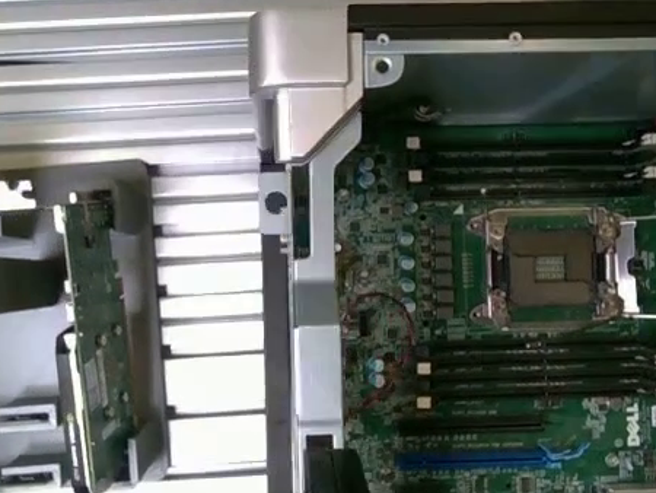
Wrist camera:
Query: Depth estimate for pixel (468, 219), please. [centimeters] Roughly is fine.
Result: 37 centimeters
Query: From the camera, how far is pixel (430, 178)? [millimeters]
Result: 365 millimeters
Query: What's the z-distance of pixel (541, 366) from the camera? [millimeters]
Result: 368 millimeters
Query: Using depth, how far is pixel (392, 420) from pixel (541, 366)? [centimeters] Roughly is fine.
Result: 10 centimeters
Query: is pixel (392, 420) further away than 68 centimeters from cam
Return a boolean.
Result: false
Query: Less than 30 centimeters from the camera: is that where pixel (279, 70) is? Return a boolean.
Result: true
